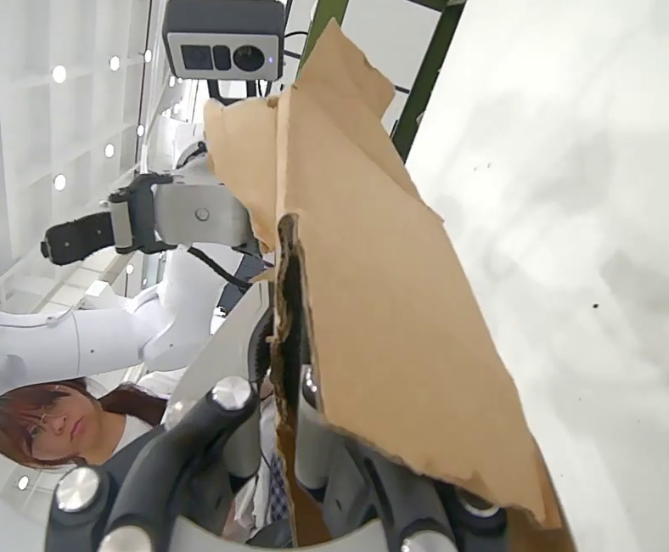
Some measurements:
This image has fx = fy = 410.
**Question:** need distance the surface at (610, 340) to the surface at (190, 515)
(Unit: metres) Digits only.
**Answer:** 0.234

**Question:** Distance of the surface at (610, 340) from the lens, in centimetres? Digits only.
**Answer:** 22.3

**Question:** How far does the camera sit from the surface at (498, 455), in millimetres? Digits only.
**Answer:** 81

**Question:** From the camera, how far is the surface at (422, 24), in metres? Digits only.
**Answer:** 1.047

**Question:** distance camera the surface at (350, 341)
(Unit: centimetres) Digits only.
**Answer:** 7.8

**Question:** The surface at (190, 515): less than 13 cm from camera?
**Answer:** Yes.

